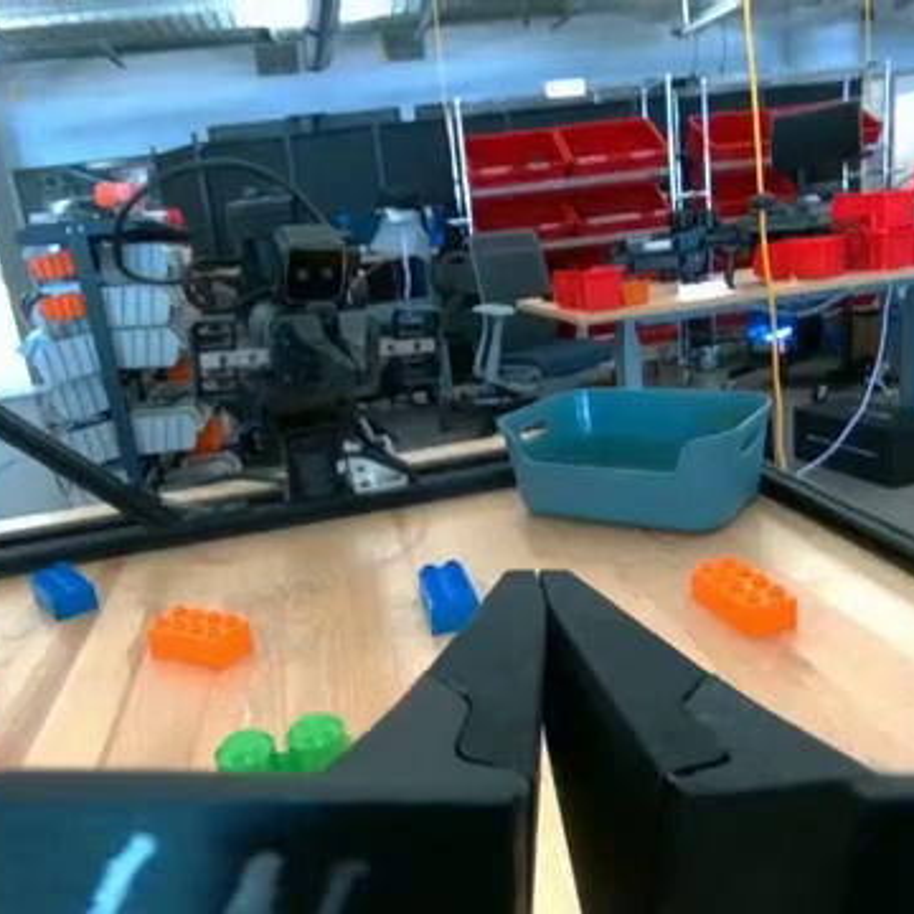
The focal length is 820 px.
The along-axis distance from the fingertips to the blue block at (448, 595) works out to 36 centimeters.
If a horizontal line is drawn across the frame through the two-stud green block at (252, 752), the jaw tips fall above it.
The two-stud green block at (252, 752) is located 29 centimeters from the end effector's fingertips.
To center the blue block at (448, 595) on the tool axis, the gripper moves 2 centimeters to the left and 21 centimeters down.
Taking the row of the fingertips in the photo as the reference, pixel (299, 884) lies below it.
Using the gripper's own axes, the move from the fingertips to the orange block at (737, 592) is 15 centimeters to the right, 19 centimeters down and 33 centimeters forward.
